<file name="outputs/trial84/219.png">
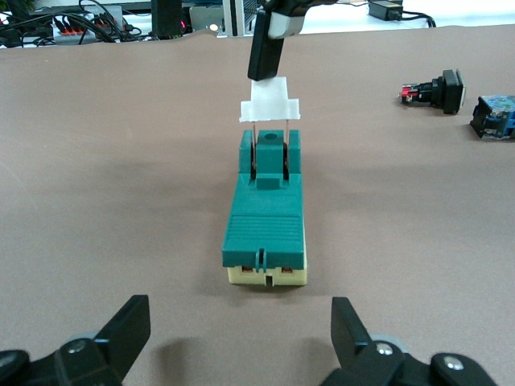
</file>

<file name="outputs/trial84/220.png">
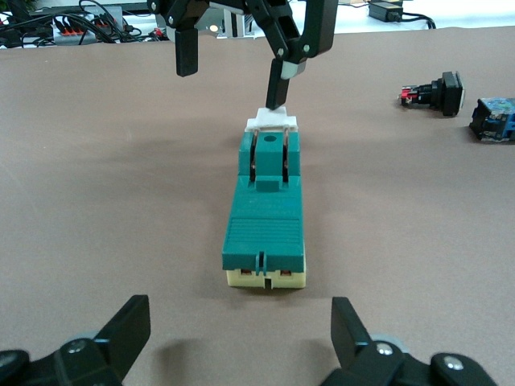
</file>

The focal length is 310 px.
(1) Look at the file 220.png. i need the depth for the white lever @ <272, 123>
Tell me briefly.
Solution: I'd estimate 23.6 cm.
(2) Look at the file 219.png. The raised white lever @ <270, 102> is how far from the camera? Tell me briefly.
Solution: It's about 21.0 cm away.
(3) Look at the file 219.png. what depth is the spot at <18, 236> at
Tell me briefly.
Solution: Roughly 22.0 cm.
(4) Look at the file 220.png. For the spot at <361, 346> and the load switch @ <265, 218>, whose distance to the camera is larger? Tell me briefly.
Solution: That's the load switch @ <265, 218>.
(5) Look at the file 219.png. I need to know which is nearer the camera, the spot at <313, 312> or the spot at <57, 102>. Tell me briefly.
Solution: I'd say the spot at <313, 312>.
